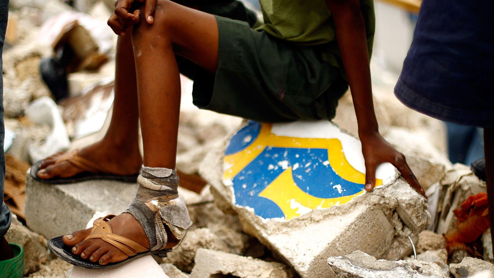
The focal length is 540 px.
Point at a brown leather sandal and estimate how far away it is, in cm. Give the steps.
Position in the image: (108, 237)
Edge pixels: (48, 246), (177, 245)
Apparent size = √((177 − 48)² + (246 − 245)²) = 129 px
Actual size ≈ 20.7 cm
Distance = focal length × actual size / apparent size = 540 × 20.7 / 129 = 86.7 cm
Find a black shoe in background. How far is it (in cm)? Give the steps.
Position in the image: (54, 77)
Edge pixels: (46, 58), (64, 97)
Apparent size = √((64 − 46)² + (97 − 58)²) = 43 px
Actual size ≈ 14.4 cm
Distance = focal length × actual size / apparent size = 540 × 14.4 / 43 = 180.8 cm
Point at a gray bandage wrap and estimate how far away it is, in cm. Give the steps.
Position in the image: (159, 206)
Edge pixels: (153, 167), (165, 245)
Apparent size = √((165 − 153)² + (245 − 167)²) = 79 px
Actual size ≈ 13.2 cm
Distance = focal length × actual size / apparent size = 540 × 13.2 / 79 = 90.2 cm
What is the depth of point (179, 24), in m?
0.927
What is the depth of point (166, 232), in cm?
91.9
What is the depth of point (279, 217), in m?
0.978
